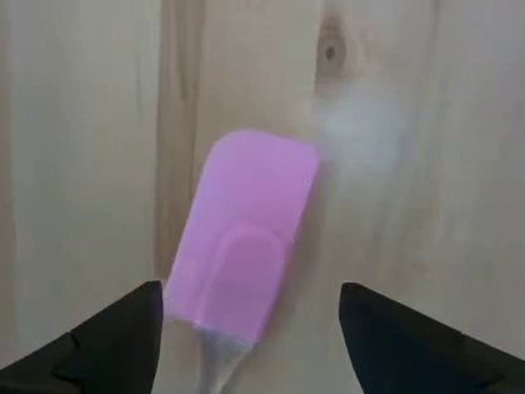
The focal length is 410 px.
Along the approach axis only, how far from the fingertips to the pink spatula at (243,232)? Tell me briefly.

Around 1.8 centimetres forward.

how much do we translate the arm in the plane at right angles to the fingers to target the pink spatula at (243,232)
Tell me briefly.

That's 0.2 centimetres left and 1.3 centimetres up.

